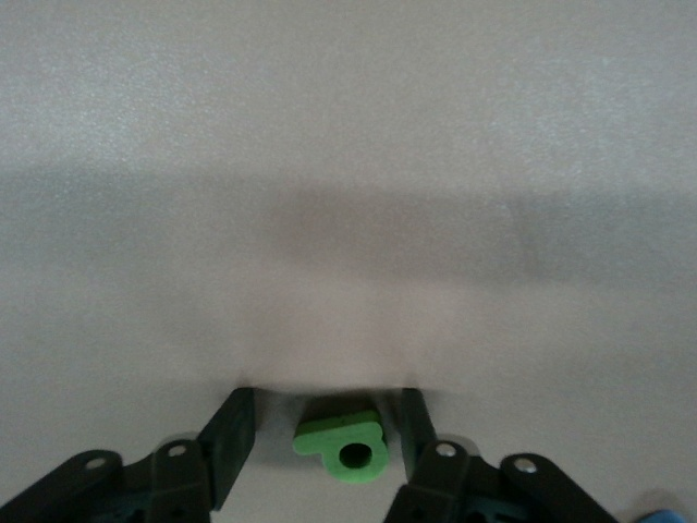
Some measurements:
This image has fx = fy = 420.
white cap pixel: White cap not found.
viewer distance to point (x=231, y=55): 12.5cm.
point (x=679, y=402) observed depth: 15.2cm.
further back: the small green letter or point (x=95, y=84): The small green letter.
